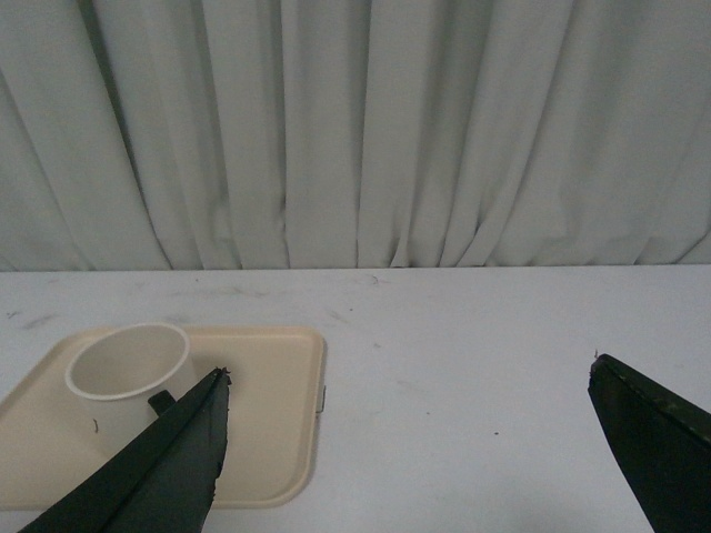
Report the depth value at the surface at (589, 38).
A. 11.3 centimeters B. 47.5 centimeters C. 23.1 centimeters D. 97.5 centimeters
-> B.
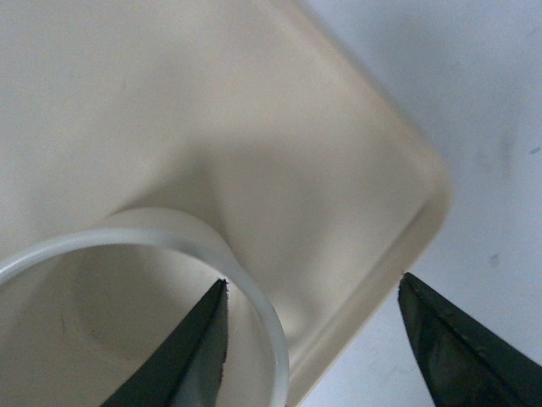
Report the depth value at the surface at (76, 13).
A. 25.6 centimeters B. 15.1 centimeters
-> B.
